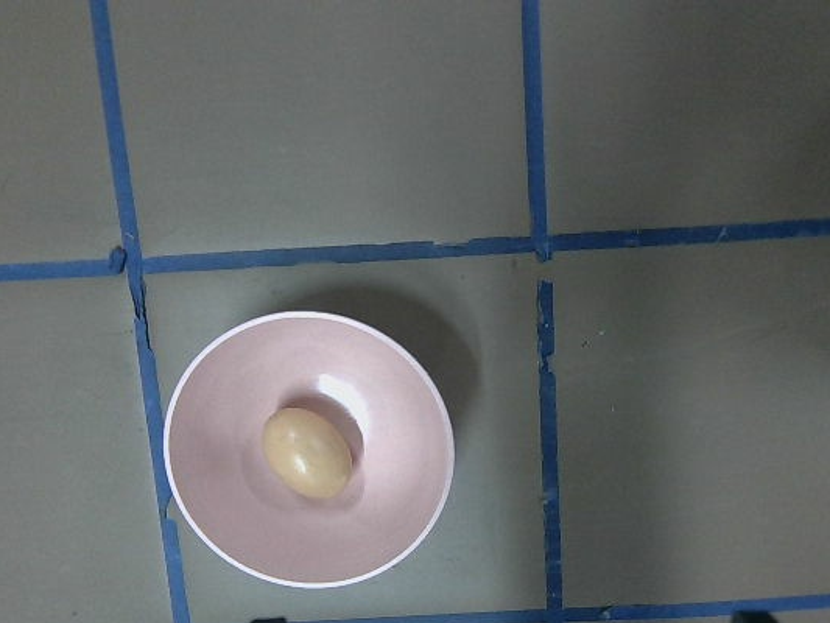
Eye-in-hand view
[INFO] the egg at [307, 450] max extent: 0.058 metres.
[INFO] the egg at [307, 450] real width: 0.041 metres.
[INFO] the egg at [307, 450] camera depth: 0.406 metres.
